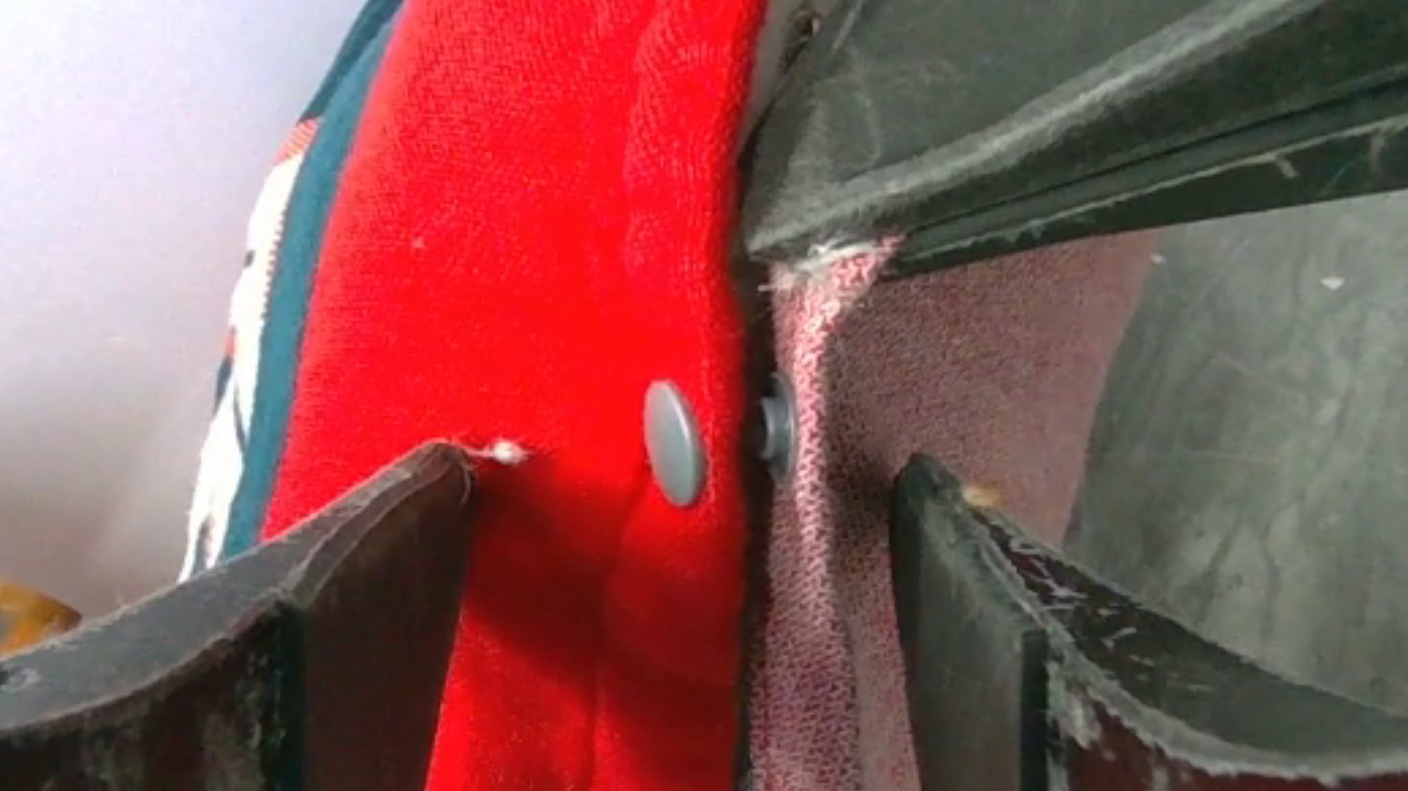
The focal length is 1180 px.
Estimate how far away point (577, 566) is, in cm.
13.8
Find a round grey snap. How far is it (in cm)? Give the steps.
Position in the image: (667, 425)
Opposite edges: (658, 381), (689, 505)
Size in pixels = √((689 - 658)² + (505 - 381)²) = 128 px
True size ≈ 1.4 cm
Depth = focal length × true size / size in pixels = 1180 × 1.4 / 128 = 12.9 cm
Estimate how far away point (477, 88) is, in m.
0.146
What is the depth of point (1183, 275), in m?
0.423
